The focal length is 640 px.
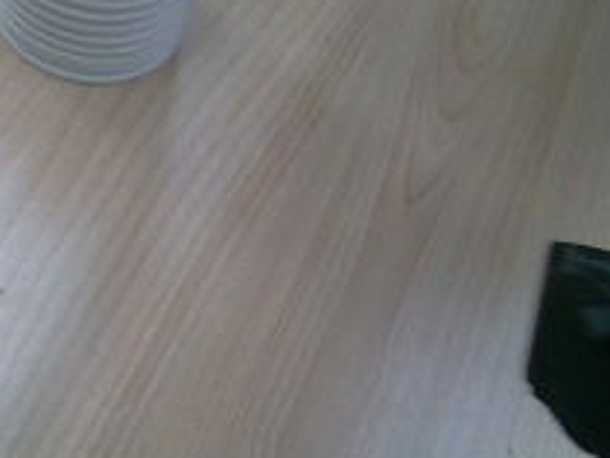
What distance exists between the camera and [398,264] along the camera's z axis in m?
0.24

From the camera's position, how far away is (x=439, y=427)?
0.711 feet

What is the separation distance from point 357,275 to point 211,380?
0.07m

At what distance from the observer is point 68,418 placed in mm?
174

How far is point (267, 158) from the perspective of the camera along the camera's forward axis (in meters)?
0.24

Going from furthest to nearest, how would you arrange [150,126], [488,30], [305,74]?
1. [488,30]
2. [305,74]
3. [150,126]

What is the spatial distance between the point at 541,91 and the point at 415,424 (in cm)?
16.7

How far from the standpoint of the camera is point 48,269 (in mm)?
190

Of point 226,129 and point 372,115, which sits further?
point 372,115

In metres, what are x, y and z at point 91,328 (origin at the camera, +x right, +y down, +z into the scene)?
(-0.066, 0.031, 0.187)

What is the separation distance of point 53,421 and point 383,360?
0.360ft

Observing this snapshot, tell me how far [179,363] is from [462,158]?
14.5 cm

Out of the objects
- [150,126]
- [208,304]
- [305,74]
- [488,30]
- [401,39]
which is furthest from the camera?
[488,30]

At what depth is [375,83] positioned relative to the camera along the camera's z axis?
27.2 centimetres

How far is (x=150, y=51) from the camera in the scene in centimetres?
22.3

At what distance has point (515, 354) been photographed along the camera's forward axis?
0.787 feet

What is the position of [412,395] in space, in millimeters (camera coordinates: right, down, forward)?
(35, 56, 218)

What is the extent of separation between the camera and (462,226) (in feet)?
0.84

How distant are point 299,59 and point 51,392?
6.38 inches

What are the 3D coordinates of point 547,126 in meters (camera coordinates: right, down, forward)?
(0.101, -0.043, 0.295)

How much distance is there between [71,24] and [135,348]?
106 mm

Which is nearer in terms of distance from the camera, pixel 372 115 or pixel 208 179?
pixel 208 179

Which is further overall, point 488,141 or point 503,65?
point 503,65
